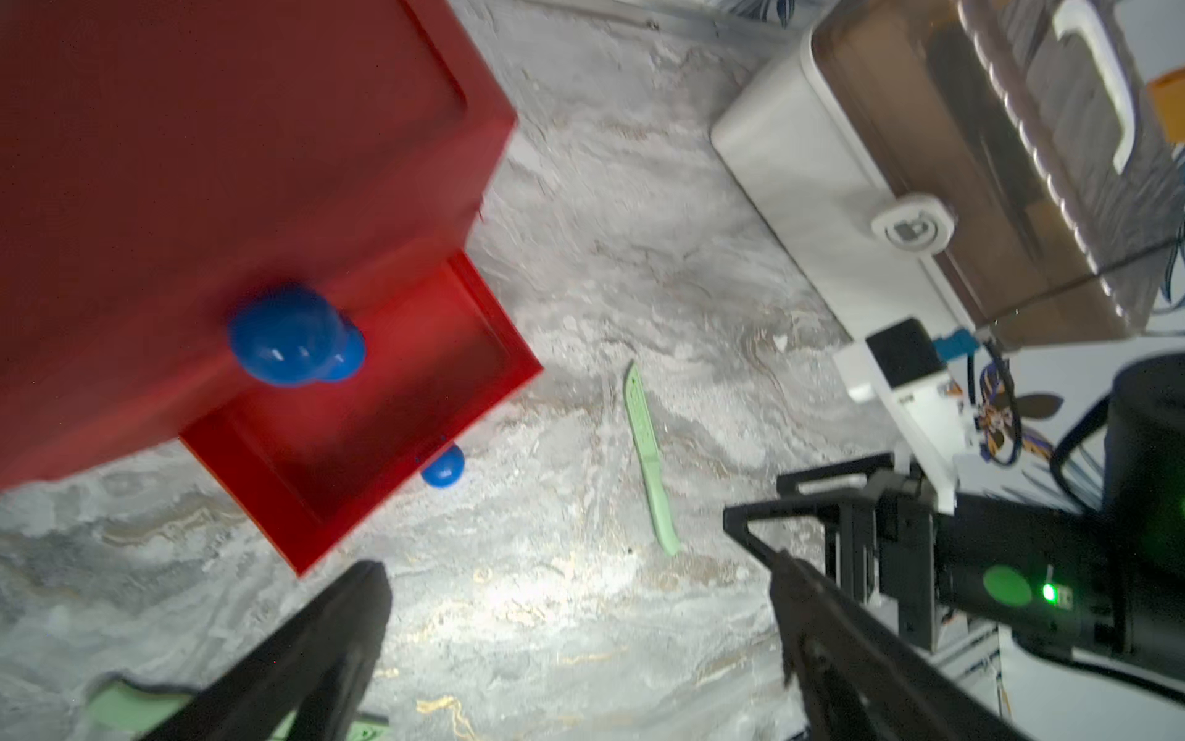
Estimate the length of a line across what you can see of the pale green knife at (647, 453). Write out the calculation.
True size ≈ 17.3 cm
Endpoints: (628, 369), (671, 555)
Size in the image = √((671 − 628)² + (555 − 369)²) = 191 px
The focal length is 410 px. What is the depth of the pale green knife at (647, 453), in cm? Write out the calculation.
Depth = focal length × true size ÷ size in the image = 410 × 17.3 ÷ 191 = 37.1 cm
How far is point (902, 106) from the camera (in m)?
0.30
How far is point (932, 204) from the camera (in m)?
0.32
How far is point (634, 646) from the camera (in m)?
0.38
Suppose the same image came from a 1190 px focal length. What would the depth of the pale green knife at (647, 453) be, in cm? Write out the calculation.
Depth = focal length × true size ÷ size in the image = 1190 × 17.3 ÷ 191 = 107.8 cm
